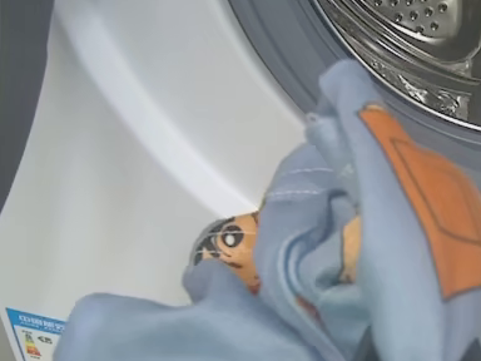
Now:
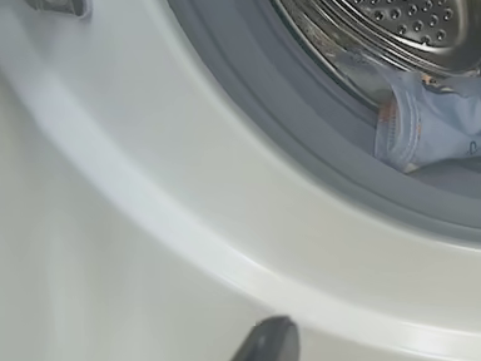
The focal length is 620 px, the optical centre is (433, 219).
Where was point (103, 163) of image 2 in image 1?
[131, 103]
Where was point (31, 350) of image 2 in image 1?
[31, 278]
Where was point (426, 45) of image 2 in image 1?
[420, 34]
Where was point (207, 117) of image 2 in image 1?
[232, 69]
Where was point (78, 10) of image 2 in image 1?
out of view
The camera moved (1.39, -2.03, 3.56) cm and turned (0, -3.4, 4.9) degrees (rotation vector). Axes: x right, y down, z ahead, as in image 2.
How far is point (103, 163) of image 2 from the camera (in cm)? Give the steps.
In image 1: (131, 103)
Lens distortion: small
Without the rotation = (131, 103) rotated by (0, 3.4, -4.9) degrees = (167, 130)
Parallax in x = 167 - 103 = 64 px
Pixels from centre = 167 - 433 = -266 px
Depth = (focal length · move right - pixels from centre · move ahead) / parallax = (620 · 1.39 - (-266) · 3.56) / 64 = (861.8 - (-946.96)) / 64 = 1808.76 / 64 = 28.3 cm
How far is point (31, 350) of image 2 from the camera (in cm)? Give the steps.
In image 1: (31, 278)
Lens distortion: too large to triangulate
Estimated depth ≈ 36.9 cm
